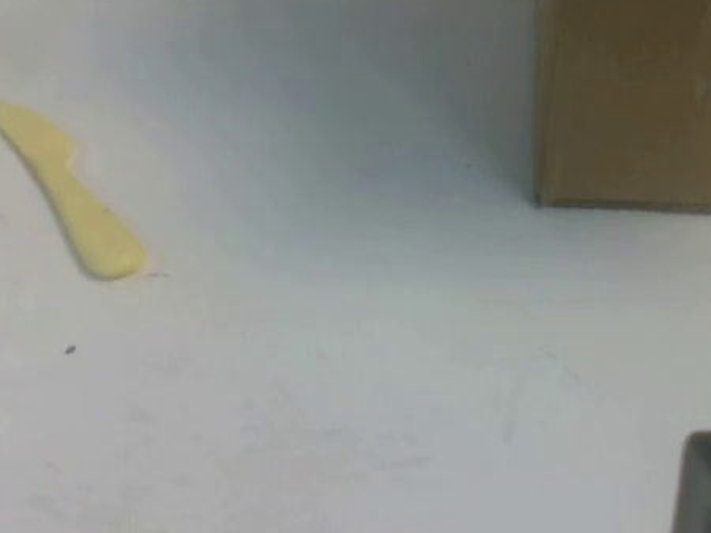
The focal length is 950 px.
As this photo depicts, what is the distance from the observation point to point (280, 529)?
0.265m

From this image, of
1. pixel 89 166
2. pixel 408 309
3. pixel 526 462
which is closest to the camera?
pixel 526 462

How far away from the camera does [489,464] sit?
0.915 feet

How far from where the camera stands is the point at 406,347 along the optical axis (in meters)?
0.322

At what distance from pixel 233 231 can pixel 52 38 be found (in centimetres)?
23.1

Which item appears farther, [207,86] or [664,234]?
[207,86]

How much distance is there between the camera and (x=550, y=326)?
0.326 m

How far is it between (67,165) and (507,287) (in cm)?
20.9

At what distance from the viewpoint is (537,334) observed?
0.323 m

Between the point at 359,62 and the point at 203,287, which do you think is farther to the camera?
the point at 359,62

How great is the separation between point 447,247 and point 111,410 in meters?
0.139

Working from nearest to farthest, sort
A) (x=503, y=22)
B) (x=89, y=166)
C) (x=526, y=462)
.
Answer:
(x=526, y=462), (x=89, y=166), (x=503, y=22)

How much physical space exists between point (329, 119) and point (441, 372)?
0.180 metres

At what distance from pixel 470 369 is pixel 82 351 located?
5.24 inches

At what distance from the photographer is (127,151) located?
0.441 metres

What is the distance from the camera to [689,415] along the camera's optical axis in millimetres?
289

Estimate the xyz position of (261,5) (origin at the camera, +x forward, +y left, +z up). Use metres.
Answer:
(0.565, 0.054, 0.150)

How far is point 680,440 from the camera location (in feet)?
0.925

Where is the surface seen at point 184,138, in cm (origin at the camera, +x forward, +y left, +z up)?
(44.7, 7.9, 5.9)

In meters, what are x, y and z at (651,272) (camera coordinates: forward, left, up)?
(0.345, -0.107, -0.002)

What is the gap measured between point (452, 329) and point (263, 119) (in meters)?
0.176

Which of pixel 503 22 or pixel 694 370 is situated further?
pixel 503 22

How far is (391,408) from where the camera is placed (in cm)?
29.9
